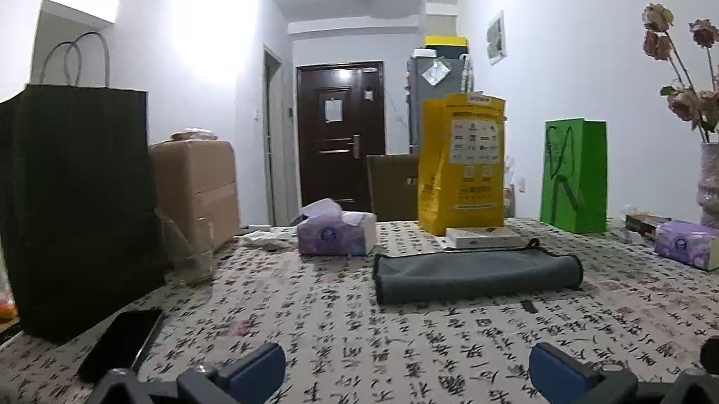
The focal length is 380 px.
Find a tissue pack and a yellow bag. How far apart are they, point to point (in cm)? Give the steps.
Tissue pack: at (702, 246), depth ≈ 54.0 cm
Yellow bag: at (462, 126), depth ≈ 76.8 cm
Gap across the image ≈ 48.5 cm
Depth gap = 76.8 - 54.0 = 22.8 cm
Total distance = √(gap across the image² + depth gap²) = √(48.5² + 22.8²) = 53.6 cm
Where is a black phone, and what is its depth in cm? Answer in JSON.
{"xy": [123, 346], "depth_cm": 32.4}
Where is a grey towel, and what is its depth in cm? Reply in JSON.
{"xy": [468, 277], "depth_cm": 49.8}
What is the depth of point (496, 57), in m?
2.467
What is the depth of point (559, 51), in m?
1.556
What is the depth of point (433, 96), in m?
3.260
